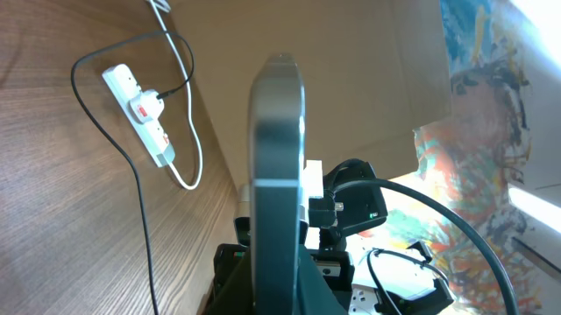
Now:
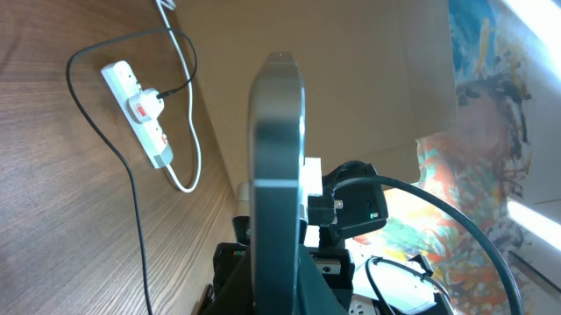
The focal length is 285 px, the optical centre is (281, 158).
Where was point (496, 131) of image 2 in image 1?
[495, 119]
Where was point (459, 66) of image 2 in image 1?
[456, 54]
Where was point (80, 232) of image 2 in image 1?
[90, 228]
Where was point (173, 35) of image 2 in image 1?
[170, 38]
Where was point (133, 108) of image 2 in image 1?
[135, 109]
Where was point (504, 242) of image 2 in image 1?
[507, 229]
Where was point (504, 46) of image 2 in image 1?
[500, 33]
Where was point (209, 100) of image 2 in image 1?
[208, 99]
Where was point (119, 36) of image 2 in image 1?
[118, 40]
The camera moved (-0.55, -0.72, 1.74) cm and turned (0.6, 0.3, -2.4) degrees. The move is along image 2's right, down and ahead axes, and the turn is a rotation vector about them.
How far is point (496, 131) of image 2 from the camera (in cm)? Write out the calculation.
In image 1: (495, 119)
Lens distortion: small
With the camera's turn undone = (495, 119) rotated by (-0.6, -0.3, 2.4) degrees = (494, 131)
Disparity in x = 494 − 496 = -2 px, too small to triangulate
Depth by eye ≈ 246.1 cm
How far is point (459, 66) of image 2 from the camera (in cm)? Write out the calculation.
In image 1: (456, 54)
Lens distortion: small
With the camera's turn undone = (456, 54) rotated by (-0.6, -0.3, 2.4) degrees = (457, 65)
Disparity in x = 457 − 459 = -2 px, too small to triangulate
Depth by eye ≈ 232.8 cm
